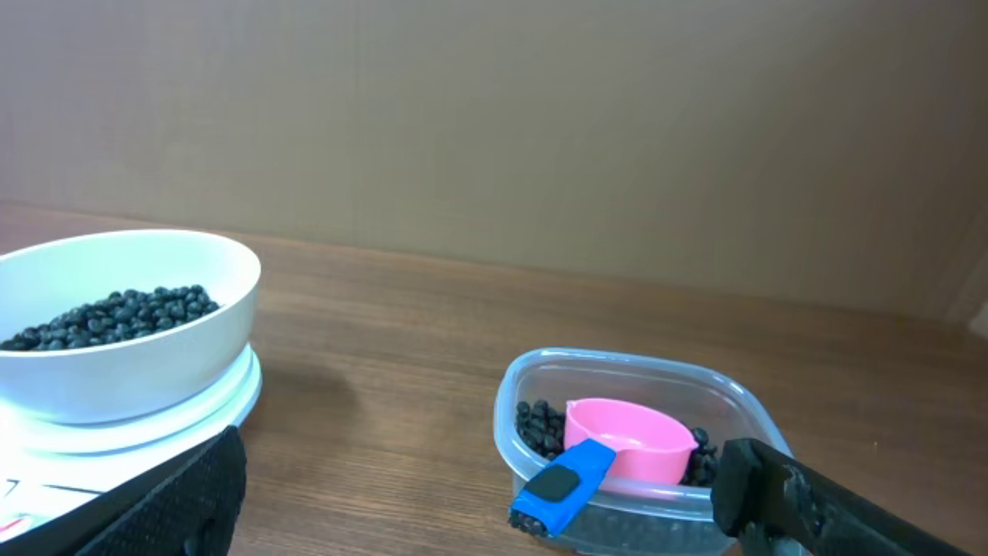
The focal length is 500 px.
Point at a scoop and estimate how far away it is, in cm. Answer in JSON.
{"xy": [642, 423], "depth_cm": 31.7}
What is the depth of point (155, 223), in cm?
65.6
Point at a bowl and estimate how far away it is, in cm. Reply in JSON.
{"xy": [118, 380], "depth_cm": 26.0}
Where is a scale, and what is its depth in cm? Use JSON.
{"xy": [67, 462], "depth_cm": 27.7}
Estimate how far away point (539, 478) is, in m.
0.217
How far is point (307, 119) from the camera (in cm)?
59.1
